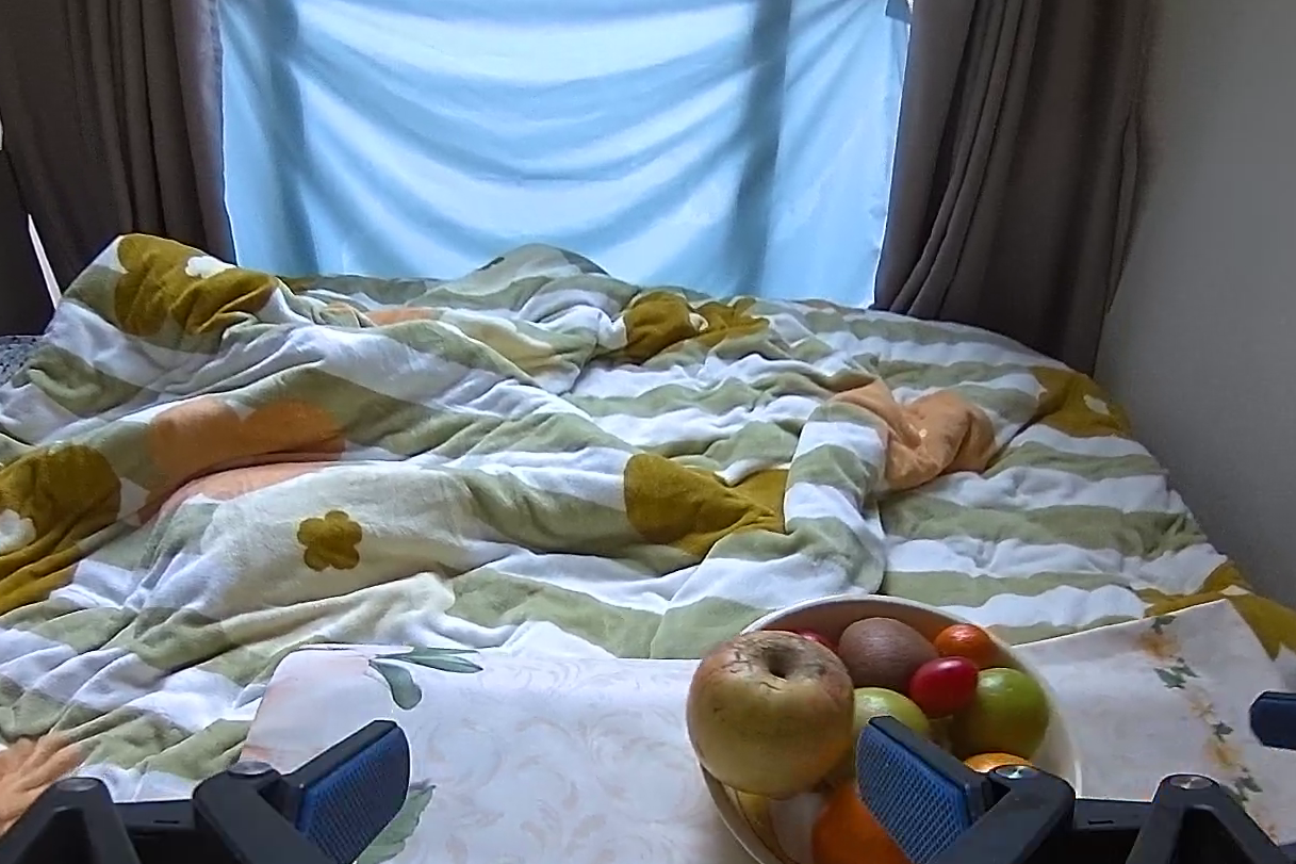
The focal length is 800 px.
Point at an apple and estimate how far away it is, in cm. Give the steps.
Pixel: (770, 698)
Edges: (686, 714), (852, 714)
Size in pixels = 852 - 686 = 166 px
Actual size ~ 6.7 cm
Depth = focal length * actual size / size in pixels = 800 * 6.7 / 166 = 32.3 cm
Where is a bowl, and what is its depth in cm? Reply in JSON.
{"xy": [752, 818], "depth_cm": 33.4}
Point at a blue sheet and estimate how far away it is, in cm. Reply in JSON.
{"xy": [415, 120], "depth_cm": 128.1}
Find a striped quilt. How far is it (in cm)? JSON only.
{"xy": [232, 467], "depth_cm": 80.6}
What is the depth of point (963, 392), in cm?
102.7
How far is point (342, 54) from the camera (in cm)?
118.5
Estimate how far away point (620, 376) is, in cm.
107.5
